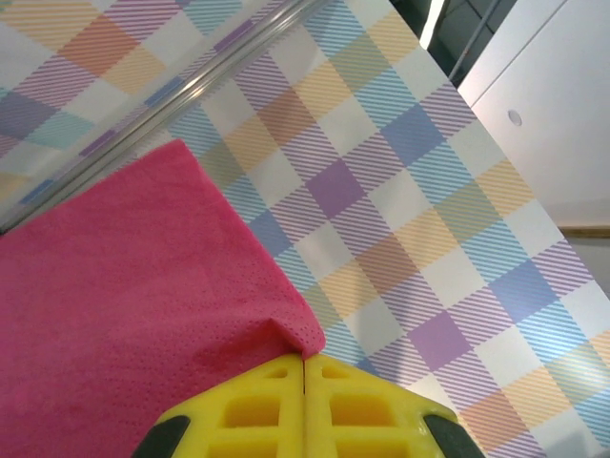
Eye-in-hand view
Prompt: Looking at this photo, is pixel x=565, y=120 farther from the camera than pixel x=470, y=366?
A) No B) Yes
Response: B

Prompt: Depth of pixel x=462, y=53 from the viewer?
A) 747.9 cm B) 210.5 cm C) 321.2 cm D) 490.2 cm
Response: C

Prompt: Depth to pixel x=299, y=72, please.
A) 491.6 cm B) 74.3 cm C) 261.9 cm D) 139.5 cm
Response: B

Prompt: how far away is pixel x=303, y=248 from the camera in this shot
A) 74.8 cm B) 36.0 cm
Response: A

